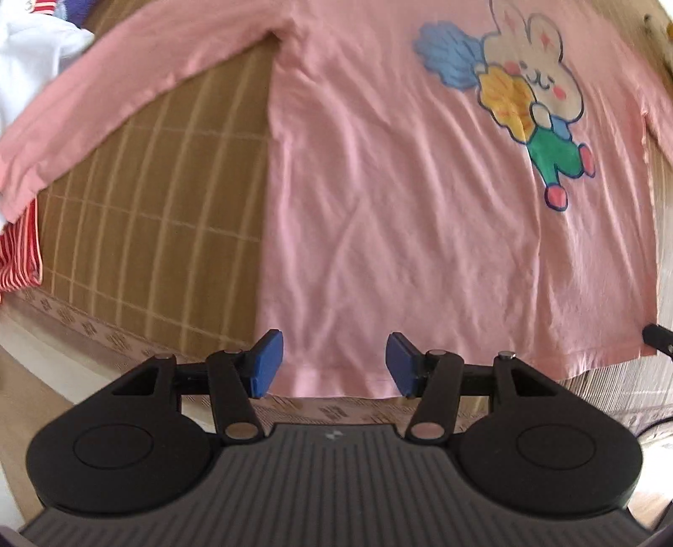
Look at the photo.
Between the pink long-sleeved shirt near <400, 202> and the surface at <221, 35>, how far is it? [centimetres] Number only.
18.2
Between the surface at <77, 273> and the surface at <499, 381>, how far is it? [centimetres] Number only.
26.7
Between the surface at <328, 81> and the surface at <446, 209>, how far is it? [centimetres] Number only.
10.8
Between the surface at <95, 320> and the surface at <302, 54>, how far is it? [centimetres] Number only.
23.7
